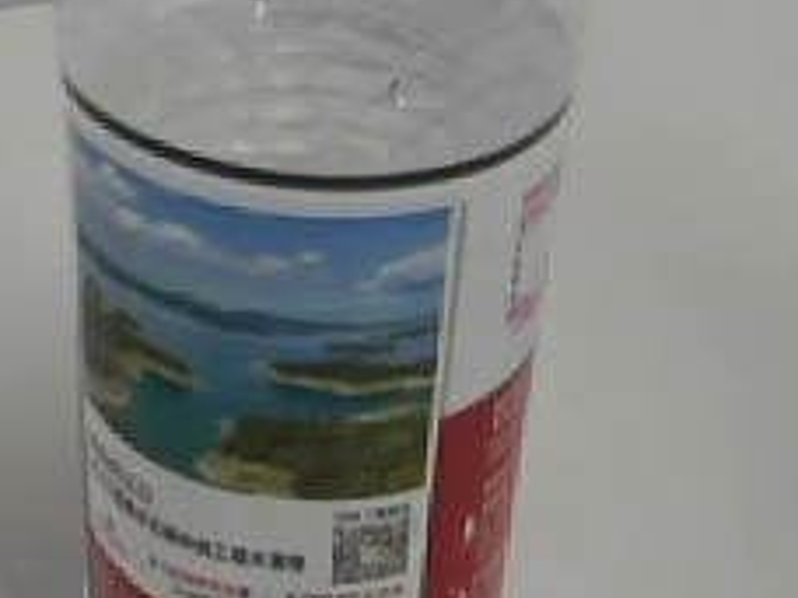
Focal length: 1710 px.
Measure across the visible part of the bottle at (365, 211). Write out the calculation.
Actual span: about 5.4 cm
Edge pixels: (78, 211), (551, 211)
Span in the image = 551 - 78 = 473 px
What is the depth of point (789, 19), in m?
0.490
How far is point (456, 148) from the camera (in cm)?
18.4
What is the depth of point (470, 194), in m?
0.186
